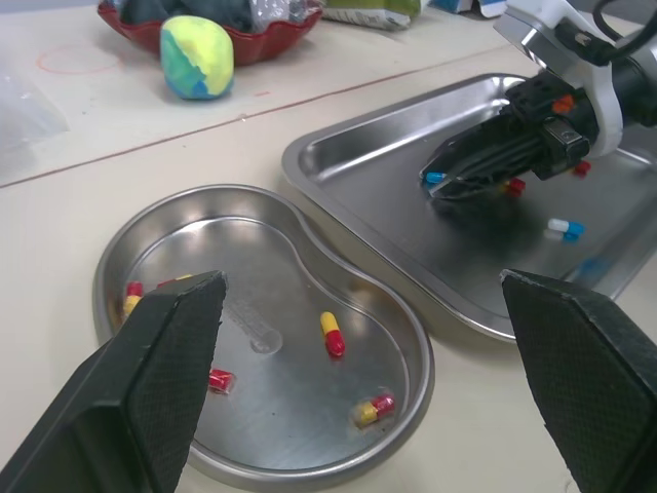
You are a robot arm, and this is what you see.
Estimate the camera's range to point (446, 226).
10.3 inches.
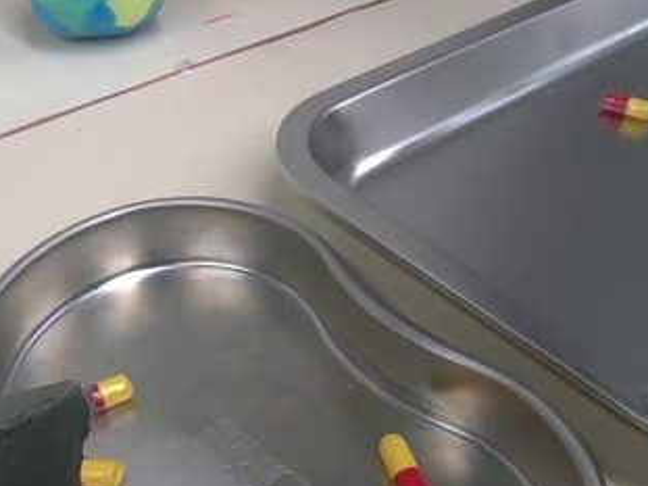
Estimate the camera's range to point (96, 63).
14.8 inches.
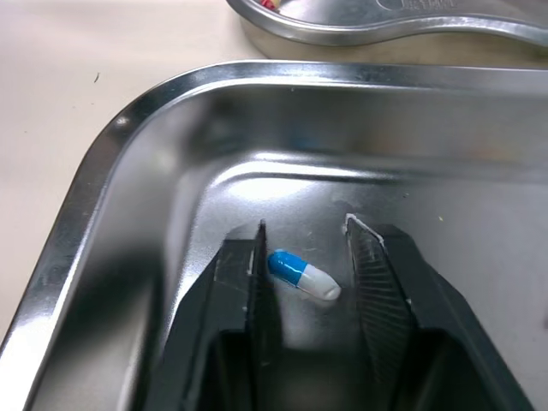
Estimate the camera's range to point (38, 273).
3.0 inches.
